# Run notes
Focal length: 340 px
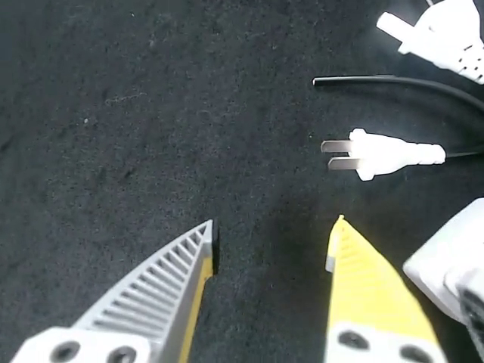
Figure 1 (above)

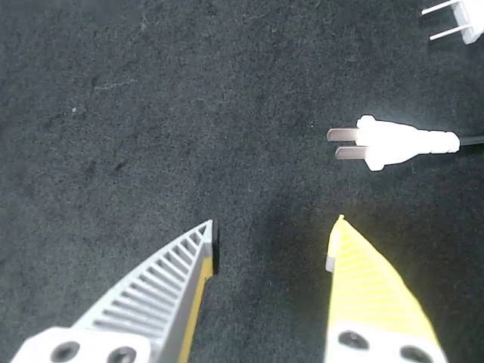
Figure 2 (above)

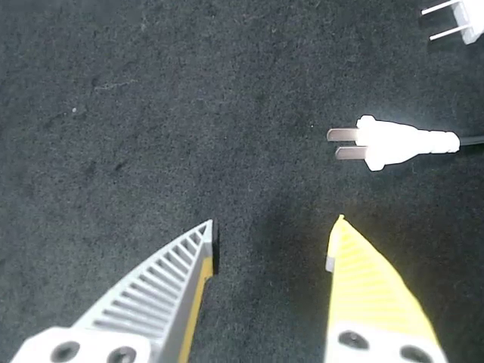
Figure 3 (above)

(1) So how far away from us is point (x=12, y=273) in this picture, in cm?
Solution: Roughly 16.2 centimetres.
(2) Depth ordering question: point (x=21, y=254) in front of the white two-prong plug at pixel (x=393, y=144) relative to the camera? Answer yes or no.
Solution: No.
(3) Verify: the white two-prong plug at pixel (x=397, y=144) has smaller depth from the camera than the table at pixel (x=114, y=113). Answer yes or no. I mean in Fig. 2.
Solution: Yes.
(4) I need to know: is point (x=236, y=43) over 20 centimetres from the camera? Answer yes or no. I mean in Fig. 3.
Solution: No.
